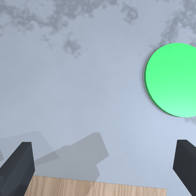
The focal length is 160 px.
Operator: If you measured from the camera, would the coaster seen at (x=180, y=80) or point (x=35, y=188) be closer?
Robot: point (x=35, y=188)
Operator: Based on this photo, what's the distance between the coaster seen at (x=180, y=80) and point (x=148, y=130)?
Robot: approximately 0.066 meters
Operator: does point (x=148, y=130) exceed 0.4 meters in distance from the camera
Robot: no
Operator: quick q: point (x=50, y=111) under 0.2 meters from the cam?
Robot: yes
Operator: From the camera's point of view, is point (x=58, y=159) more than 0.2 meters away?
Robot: no
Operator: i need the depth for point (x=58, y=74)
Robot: approximately 0.169 meters
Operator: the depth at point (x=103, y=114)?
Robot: approximately 0.171 meters
